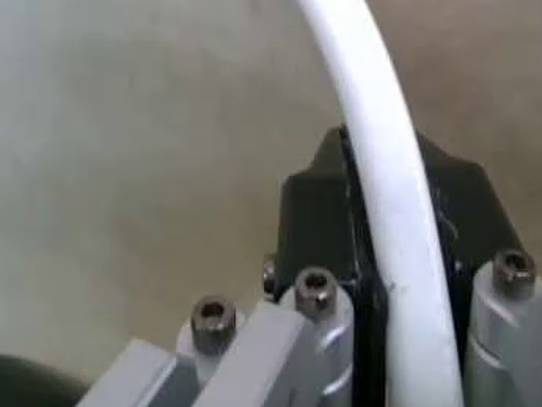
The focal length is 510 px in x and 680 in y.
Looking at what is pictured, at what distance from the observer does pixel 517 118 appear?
32.5cm

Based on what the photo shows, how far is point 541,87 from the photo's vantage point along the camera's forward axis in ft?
1.047

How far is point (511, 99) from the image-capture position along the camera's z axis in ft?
1.079

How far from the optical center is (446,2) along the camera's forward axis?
367mm

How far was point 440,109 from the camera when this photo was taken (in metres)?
0.358

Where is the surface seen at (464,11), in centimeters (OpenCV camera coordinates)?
(14.2, -10.5, 35.7)

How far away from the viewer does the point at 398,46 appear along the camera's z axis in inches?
15.16

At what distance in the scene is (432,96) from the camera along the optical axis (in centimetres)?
36.3

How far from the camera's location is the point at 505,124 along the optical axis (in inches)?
12.97

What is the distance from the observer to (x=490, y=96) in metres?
0.337
